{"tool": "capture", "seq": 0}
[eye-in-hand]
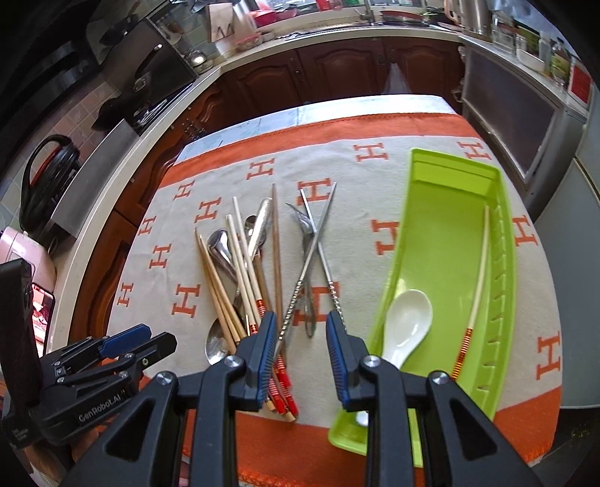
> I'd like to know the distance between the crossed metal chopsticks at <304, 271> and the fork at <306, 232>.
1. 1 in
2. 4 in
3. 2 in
3. 2 in
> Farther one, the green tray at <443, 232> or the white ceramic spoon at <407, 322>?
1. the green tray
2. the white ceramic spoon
1. the green tray
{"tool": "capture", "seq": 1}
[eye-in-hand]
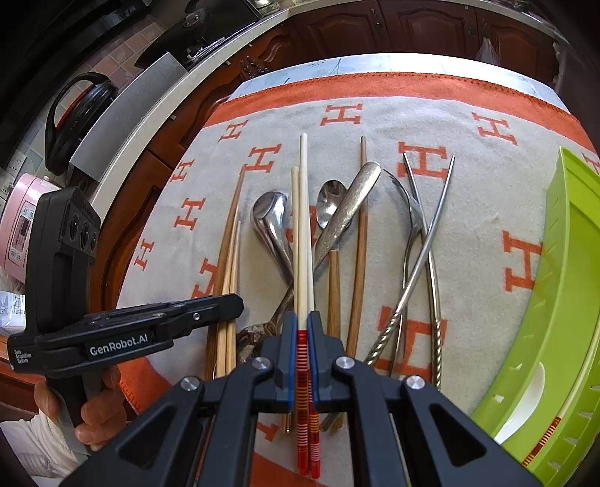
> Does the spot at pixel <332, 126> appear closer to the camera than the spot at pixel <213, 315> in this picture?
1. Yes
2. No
2. No
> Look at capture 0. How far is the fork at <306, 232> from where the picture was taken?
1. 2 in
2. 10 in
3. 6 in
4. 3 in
2. 10 in
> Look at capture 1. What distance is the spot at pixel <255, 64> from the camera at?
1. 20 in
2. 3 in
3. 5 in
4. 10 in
1. 20 in
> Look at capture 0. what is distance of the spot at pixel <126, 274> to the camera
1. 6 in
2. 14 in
2. 14 in
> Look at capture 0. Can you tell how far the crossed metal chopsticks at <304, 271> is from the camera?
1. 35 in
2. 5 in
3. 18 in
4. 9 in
4. 9 in
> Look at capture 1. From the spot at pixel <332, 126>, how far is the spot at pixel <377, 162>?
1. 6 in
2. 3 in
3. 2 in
2. 3 in
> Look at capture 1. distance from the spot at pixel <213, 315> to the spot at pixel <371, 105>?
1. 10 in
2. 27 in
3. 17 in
1. 10 in
